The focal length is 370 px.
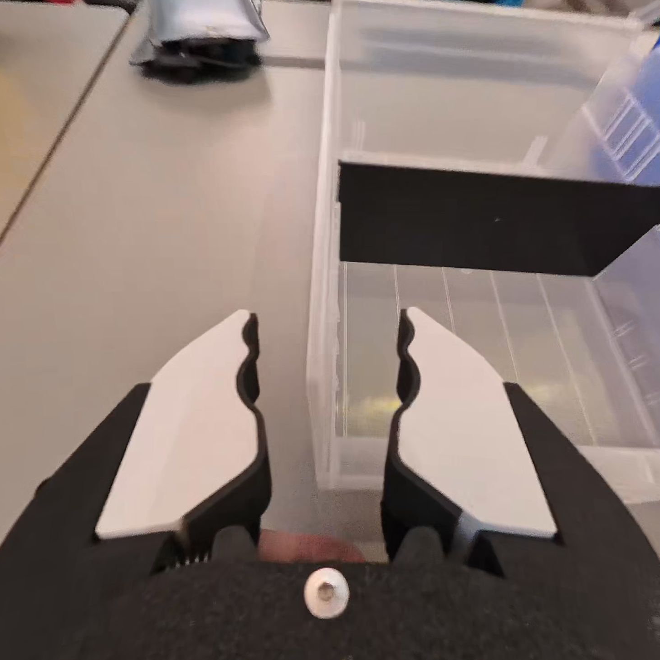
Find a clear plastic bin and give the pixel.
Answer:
[323, 233]

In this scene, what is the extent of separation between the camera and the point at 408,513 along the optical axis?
71 mm

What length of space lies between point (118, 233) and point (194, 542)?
0.256 meters

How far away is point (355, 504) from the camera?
17.6 cm

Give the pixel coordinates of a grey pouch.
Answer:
[203,26]

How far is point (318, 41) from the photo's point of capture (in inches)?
17.25

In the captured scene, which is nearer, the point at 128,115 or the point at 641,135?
the point at 641,135

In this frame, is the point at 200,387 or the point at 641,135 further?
the point at 641,135

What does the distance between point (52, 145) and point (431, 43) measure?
1.101 feet

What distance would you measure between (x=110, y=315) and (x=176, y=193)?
0.115m

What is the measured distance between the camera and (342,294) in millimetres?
243

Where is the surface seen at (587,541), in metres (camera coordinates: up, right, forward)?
(-0.034, 0.041, 0.057)

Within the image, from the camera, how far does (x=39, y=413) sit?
0.627 feet

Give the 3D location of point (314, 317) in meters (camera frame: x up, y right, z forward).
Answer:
(0.005, -0.006, 0.144)

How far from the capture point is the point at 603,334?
0.781 feet

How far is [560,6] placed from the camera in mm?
2425

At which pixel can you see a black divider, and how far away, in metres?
[486,219], 0.219 metres

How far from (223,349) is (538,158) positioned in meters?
0.341

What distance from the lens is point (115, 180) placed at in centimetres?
29.0

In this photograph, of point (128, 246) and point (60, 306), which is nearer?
point (60, 306)
